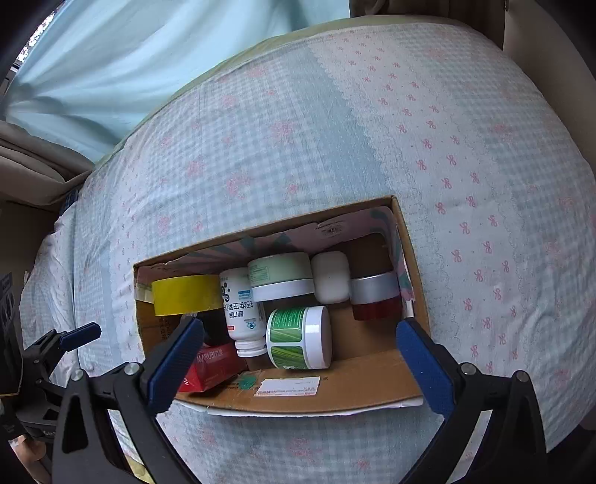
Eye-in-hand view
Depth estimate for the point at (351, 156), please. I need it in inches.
10.6

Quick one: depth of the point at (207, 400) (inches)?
7.6

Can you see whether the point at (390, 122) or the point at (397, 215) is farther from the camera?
point at (390, 122)

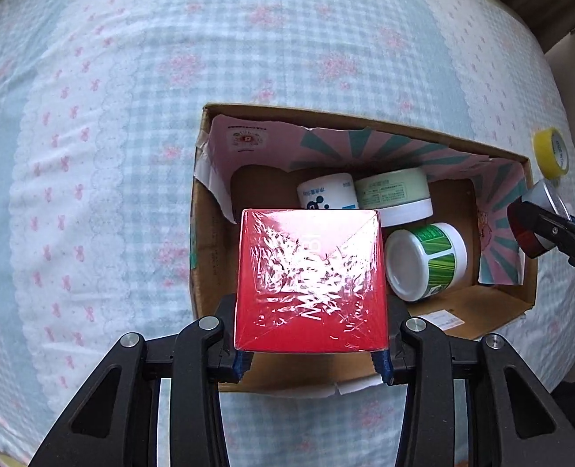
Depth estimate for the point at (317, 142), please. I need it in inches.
7.2

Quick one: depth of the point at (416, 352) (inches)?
2.7

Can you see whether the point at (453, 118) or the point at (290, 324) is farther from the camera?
point at (453, 118)

